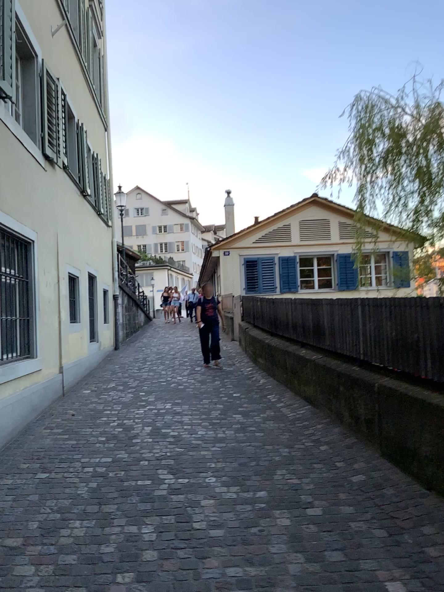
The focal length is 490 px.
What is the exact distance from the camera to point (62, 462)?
399 centimetres

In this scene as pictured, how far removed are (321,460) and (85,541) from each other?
2.05m

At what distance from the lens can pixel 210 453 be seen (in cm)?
427

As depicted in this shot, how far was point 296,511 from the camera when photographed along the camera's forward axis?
124 inches

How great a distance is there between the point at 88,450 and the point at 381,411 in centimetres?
251

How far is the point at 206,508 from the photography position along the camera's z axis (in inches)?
125

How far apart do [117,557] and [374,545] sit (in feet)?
4.61

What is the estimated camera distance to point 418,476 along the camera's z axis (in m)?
3.40

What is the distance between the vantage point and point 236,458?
4.15 meters

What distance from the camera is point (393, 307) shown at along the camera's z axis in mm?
3932

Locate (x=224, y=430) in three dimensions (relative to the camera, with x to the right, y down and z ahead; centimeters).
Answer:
(3, 142, 497)

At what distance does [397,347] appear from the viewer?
12.7 ft

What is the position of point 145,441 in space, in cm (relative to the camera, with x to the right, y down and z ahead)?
(-70, 141, 456)

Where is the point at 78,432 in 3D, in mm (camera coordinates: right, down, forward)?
(-1388, 1392, 4797)

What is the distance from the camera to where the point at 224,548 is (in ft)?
8.88
